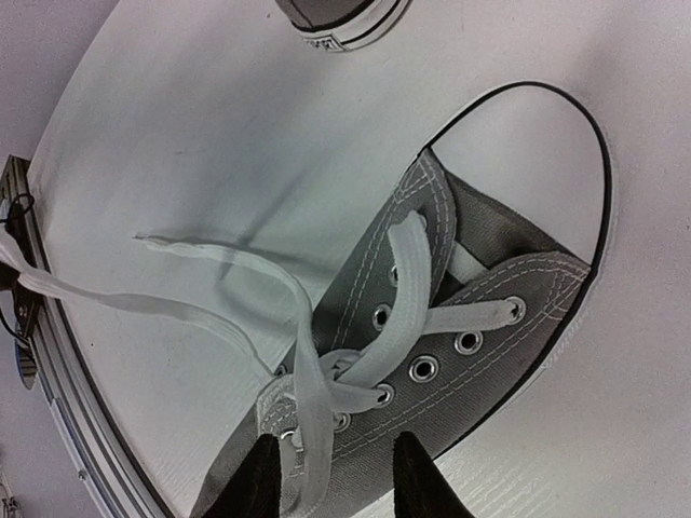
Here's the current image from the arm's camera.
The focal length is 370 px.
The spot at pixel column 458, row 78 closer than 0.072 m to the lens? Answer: nope
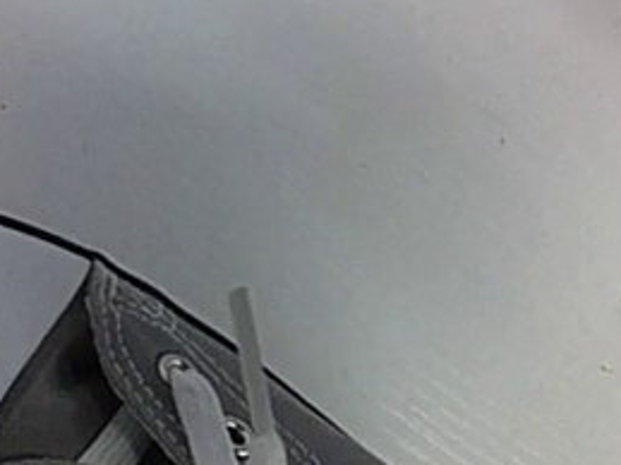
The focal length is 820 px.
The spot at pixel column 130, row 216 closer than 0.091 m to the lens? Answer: nope
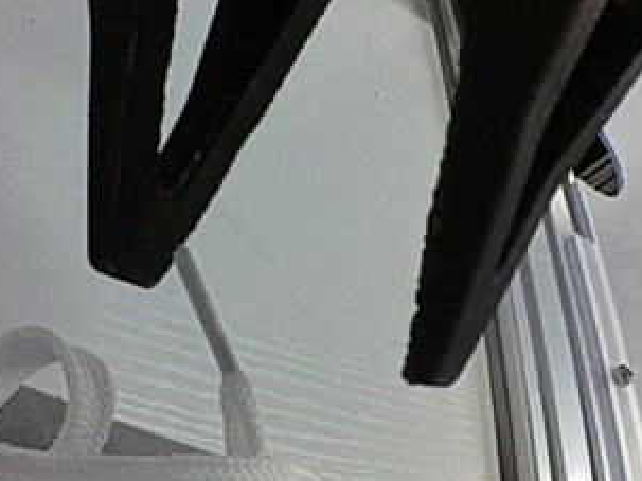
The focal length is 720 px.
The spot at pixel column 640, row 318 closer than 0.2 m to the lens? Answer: nope
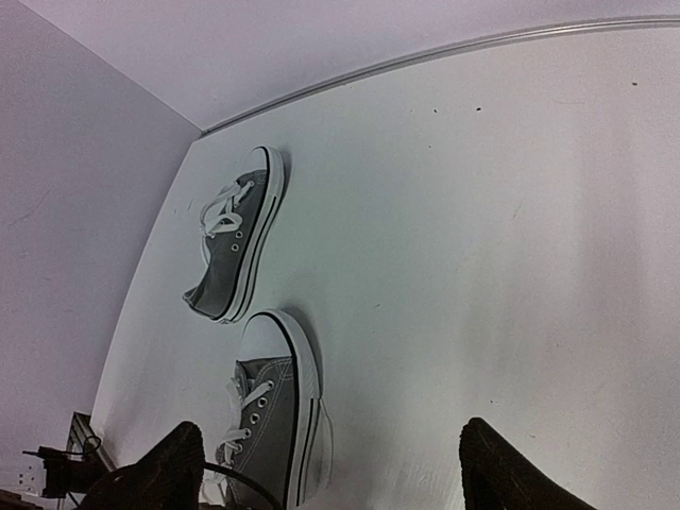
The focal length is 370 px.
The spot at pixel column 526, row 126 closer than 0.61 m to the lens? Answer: yep
